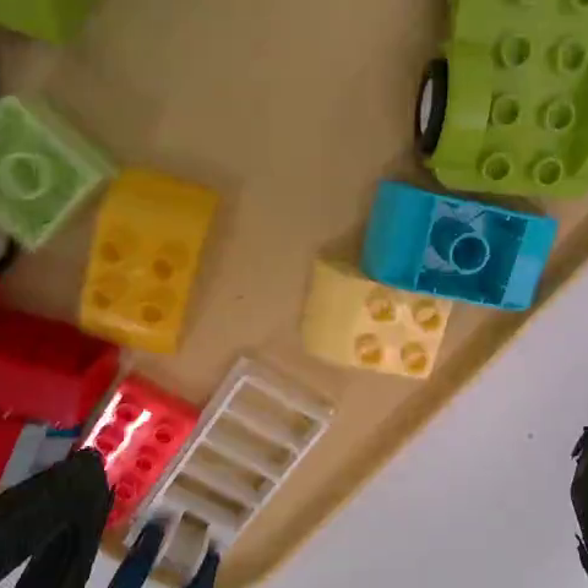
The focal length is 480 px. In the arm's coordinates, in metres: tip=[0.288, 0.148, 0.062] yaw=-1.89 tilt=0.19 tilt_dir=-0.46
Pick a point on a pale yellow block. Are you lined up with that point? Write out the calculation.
Pale yellow block: at (381, 321)
Where the gripper would land: (336, 342)
Gap right in the image: about 0.016 m
Gap up in the image: about 0.007 m
Image right, in the arm's axes = (cos(yaw), sin(yaw)) = (cos(-1.89), sin(-1.89)) = (-0.314, -0.949)
Image up, in the arm's axes = (-sin(yaw), cos(yaw)) = (0.949, -0.314)
Move = gap right * image right + gap up * image up = 0.016 * (-0.314, -0.949) + 0.007 * (0.949, -0.314) = (0.002, -0.017) m
New position = tip + move = (0.288, 0.148) + (0.002, -0.017) = (0.290, 0.131) m
Length of the move = sqrt(0.002^2 + (-0.017)^2) = 0.017 m
Lined up (within 0.02 m)? 0.017 < 0.02, so yes
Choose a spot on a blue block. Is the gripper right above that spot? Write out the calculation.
Blue block: at (457, 244)
Where the gripper would land: (336, 342)
Gap right in the image: about 0.041 m
Gap up in the image: about 0.033 m
Image right, in the arm's axes = (cos(yaw), sin(yaw)) = (cos(-1.89), sin(-1.89)) = (-0.314, -0.949)
Image up, in the arm's axes = (-sin(yaw), cos(yaw)) = (0.949, -0.314)
Move = gap right * image right + gap up * image up = 0.041 * (-0.314, -0.949) + 0.033 * (0.949, -0.314) = (0.018, -0.049) m
New position = tip + move = (0.288, 0.148) + (0.018, -0.049) = (0.306, 0.099) m
Length of the move = sqrt(0.018^2 + (-0.049)^2) = 0.052 m
Lined up (within 0.02 m)? 0.052 >= 0.02, so no
